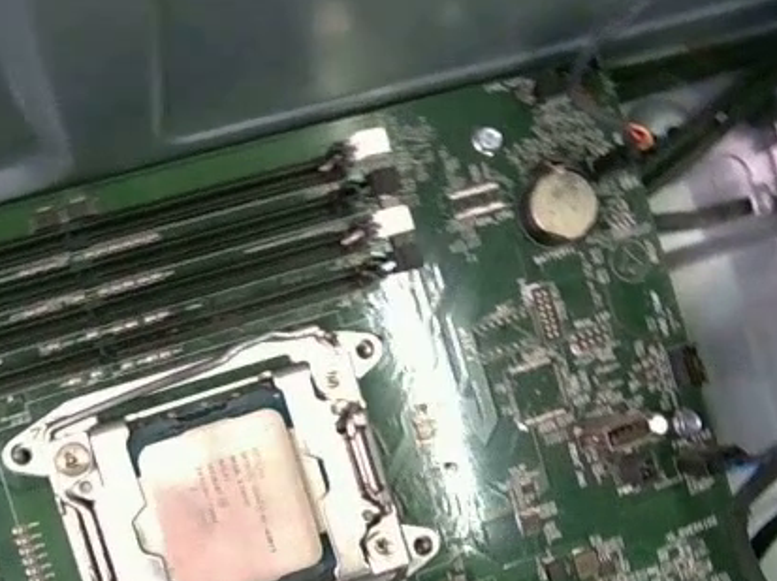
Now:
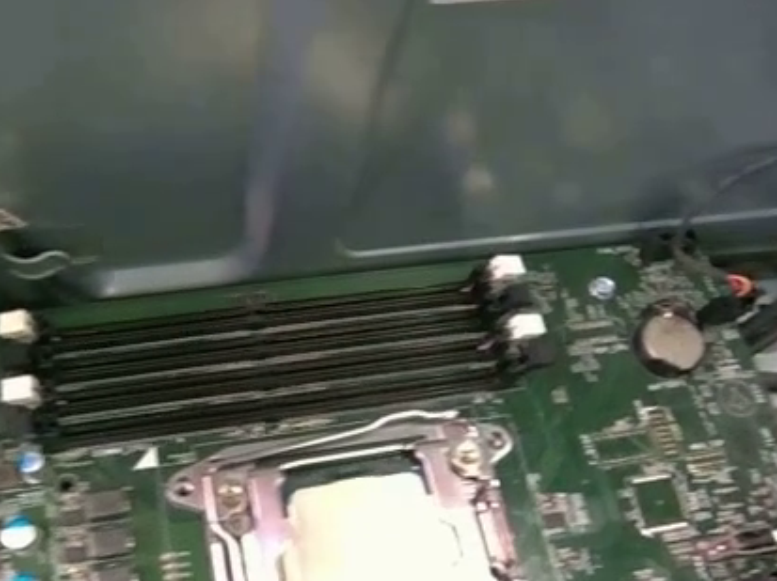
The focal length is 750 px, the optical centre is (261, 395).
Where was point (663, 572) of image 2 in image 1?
[537, 466]
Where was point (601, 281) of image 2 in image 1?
[486, 133]
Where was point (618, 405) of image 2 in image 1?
[499, 286]
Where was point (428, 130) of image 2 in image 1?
[238, 19]
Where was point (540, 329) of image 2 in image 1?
[408, 222]
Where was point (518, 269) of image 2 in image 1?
[382, 147]
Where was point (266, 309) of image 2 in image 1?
[84, 226]
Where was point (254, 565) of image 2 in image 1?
[110, 529]
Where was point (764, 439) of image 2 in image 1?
[653, 304]
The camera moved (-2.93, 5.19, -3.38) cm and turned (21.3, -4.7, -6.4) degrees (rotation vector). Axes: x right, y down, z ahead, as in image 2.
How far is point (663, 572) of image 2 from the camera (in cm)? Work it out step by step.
In image 1: (537, 466)
Lens distortion: small
Corrected for the turn = (537, 466) rotated by (-21.3, 4.7, 6.4) degrees = (621, 822)
Shift in y = 822 − 572 = 250 px
Pixels from centre = 822 − 395 = 427 px
Depth = (focal length × move down − pixels from centre × move ahead) ÷ shift = (750 × 5.19 − 427 × (-3.38)) ÷ 250 = (3892.5 − (-1443.26)) ÷ 250 = 5335.76 ÷ 250 = 21.3 cm
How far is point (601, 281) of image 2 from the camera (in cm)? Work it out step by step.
In image 1: (486, 133)
Lens distortion: small
Corrected for the turn = (486, 133) rotated by (-21.3, 4.7, 6.4) degrees = (554, 447)
Shift in y = 447 − 281 = 166 px
Pixels from centre = 447 − 395 = 52 px
Depth = (focal length × move down − pixels from centre × move ahead) ÷ shift = (750 × 5.19 − 52 × (-3.38)) ÷ 166 = (3892.5 − (-175.76)) ÷ 166 = 4068.26 ÷ 166 = 24.5 cm
